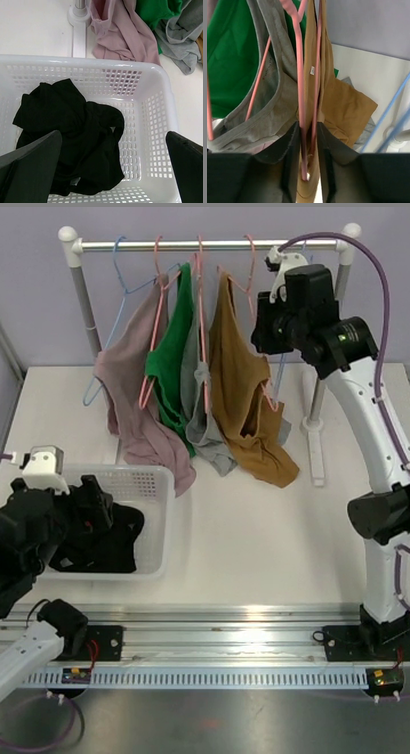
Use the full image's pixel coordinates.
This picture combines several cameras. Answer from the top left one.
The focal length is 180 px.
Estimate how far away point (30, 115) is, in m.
0.321
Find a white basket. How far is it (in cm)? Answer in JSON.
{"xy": [163, 73], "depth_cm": 34.5}
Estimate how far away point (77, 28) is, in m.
0.444
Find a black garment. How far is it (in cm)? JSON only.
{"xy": [71, 138], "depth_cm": 29.8}
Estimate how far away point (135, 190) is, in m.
0.342
